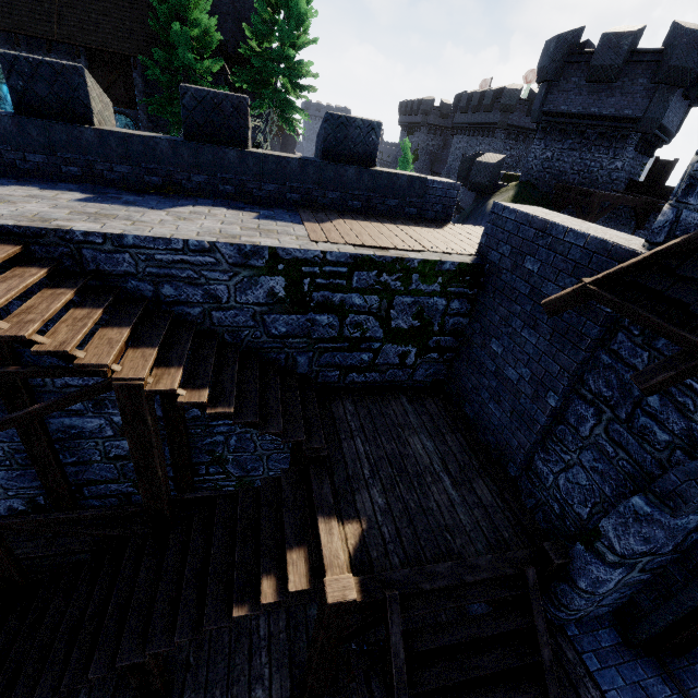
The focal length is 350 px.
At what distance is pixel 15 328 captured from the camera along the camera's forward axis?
366 cm

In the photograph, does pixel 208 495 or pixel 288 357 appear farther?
pixel 288 357

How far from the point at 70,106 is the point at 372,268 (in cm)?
683

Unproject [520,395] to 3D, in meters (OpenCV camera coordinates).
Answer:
(2.75, 0.74, 5.59)

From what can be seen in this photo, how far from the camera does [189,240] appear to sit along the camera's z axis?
5.11 meters

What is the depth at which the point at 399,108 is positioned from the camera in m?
57.5

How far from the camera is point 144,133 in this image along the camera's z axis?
739cm

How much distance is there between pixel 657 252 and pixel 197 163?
8.12m

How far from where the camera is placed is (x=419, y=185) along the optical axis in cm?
879

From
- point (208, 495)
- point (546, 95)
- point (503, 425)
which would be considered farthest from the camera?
point (546, 95)

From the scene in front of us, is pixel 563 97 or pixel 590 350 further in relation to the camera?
pixel 563 97

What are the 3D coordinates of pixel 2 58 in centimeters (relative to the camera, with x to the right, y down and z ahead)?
(-626, -526, 631)

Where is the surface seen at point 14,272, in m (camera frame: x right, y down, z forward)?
(-4.14, -0.95, 4.32)

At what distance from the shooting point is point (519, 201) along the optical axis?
19.4 metres

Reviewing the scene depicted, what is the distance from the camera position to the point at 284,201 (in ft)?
27.3

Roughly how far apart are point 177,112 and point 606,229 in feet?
77.8

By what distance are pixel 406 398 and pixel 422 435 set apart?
105 cm

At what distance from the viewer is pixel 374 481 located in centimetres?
541

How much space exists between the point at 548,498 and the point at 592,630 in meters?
1.76

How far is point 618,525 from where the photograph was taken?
3.94 meters

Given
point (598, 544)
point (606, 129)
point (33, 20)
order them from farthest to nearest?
1. point (33, 20)
2. point (606, 129)
3. point (598, 544)

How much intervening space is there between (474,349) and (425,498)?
9.84 feet
